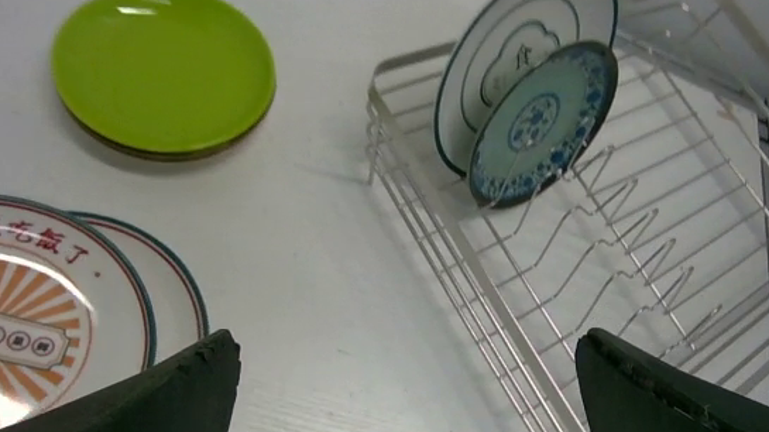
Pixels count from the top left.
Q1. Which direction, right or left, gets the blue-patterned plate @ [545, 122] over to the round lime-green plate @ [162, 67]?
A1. left

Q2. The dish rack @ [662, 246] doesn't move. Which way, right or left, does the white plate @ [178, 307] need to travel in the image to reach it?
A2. right

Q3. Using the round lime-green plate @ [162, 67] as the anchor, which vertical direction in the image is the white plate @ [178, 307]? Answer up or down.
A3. down

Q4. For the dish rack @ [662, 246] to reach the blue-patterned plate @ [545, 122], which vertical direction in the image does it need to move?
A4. up

